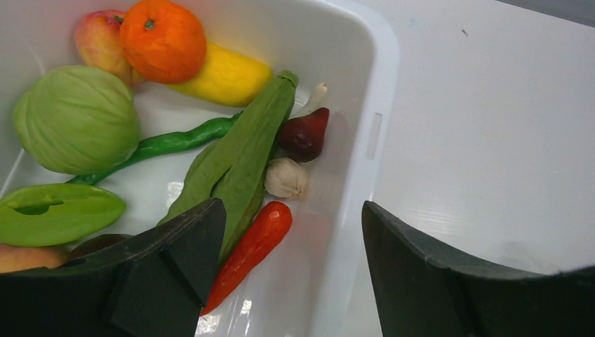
[request] How far left/right must the TCP travel to sit in line with the cabbage located at (75, 117)?
[reply] left: 17.7 centimeters
[request] In this wrist-cam shot, is the yellow mango located at (230, 81) right of the fingers?
[reply] no
[request] Determine if the end effector, advanced 14 centimeters along its pointing direction, would still be short of the cabbage located at (75, 117).
[reply] no
[request] how far forward along the approach axis is the green pod located at (52, 213) relative to the finger tips
[reply] 5.3 centimeters
[request] If you want to line up with the green pod located at (52, 213), is it a left or a right move?
[reply] left
[request] Moving forward 50 centimeters along where it's aimed, does the hand stay short of the yellow mango located at (230, 81)?
[reply] no
